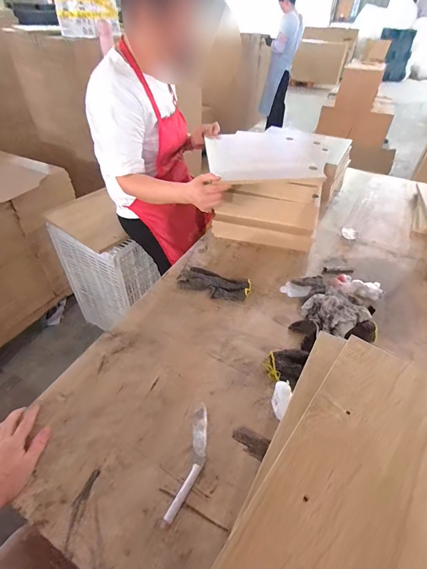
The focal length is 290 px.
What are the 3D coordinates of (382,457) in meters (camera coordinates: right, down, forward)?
(0.161, 0.165, 0.279)

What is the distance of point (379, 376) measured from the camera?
0.34 m

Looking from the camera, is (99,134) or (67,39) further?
(67,39)

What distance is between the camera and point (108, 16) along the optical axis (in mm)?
1821

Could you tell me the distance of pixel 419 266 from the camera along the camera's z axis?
90.0cm

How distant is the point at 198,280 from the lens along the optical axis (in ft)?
2.64

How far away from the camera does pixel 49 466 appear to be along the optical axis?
18.55 inches

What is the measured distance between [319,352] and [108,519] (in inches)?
15.33

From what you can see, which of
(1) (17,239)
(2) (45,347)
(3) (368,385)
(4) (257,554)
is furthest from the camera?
(2) (45,347)

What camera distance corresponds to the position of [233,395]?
574mm

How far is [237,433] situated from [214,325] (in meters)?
0.25

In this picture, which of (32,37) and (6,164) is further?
(32,37)

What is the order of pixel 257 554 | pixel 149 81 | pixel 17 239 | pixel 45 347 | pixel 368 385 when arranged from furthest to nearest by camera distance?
1. pixel 45 347
2. pixel 17 239
3. pixel 149 81
4. pixel 368 385
5. pixel 257 554

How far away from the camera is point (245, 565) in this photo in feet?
0.73

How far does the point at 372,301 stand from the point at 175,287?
1.712 feet

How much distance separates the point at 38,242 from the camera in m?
1.47

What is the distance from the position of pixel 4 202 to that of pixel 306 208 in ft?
4.03

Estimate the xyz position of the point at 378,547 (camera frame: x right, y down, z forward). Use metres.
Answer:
(0.130, 0.208, 0.231)

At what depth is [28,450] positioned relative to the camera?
47.2 centimetres

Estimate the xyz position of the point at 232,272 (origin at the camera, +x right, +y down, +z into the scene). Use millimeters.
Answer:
(55, -36, 860)

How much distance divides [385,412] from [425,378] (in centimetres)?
7.5

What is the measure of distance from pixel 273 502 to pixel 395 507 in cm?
10.4

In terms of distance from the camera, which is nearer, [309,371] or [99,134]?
[309,371]
